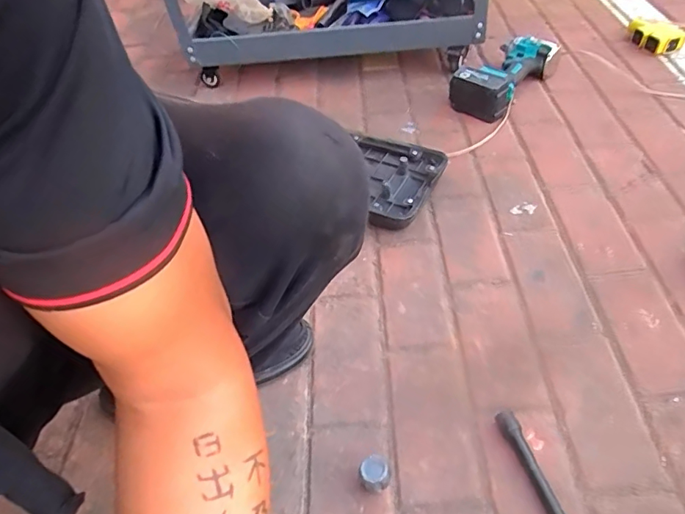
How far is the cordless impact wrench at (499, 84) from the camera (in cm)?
105.6
